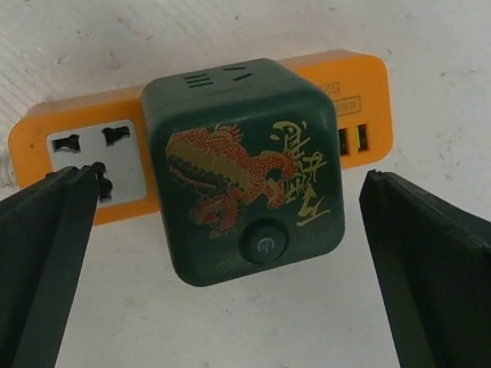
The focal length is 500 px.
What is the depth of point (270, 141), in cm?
14.2
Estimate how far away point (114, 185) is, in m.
0.20
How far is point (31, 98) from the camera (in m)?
0.21
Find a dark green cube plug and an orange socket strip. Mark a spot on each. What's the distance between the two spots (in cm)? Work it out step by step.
Dark green cube plug: at (242, 120), depth ≈ 13.9 cm
Orange socket strip: at (349, 74), depth ≈ 21.0 cm
Gap in the image plane ≈ 5.0 cm
Depth gap = 21.0 - 13.9 = 7.1 cm
Straight-line distance = sqrt(gap in the image plane^2 + depth gap^2) = sqrt(5.0^2 + 7.1^2) = 8.7 cm
